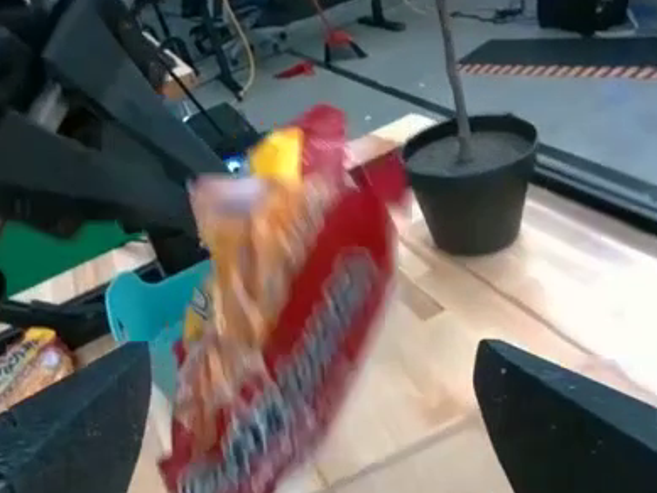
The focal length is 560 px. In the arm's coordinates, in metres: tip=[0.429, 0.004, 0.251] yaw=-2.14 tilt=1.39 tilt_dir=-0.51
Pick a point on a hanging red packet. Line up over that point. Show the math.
Hanging red packet: pixel (286, 338)
Where the gripper would land: below the picture
Gap right in the picture ≈ -0.010 m
Gap up in the picture ≈ 0.020 m
Picture right, in the arm's axes = (cos(yaw), sin(yaw)) = (cos(-2.14), sin(-2.14)) = (-0.539, -0.842)
Picture up, in the arm's axes = (-sin(yaw), cos(yaw)) = (0.842, -0.539)
Move = gap right × picture right + gap up × picture up = -0.010 × (-0.539, -0.842) + 0.020 × (0.842, -0.539) = (0.022, -0.002) m
New position = tip + move = (0.429, 0.004) + (0.022, -0.002) = (0.451, 0.002) m
Length of the move = √(0.022² + (-0.002)²) = 0.022 m
Lined up before the move (within 0.02 m)? 0.022 ≥ 0.02, so no
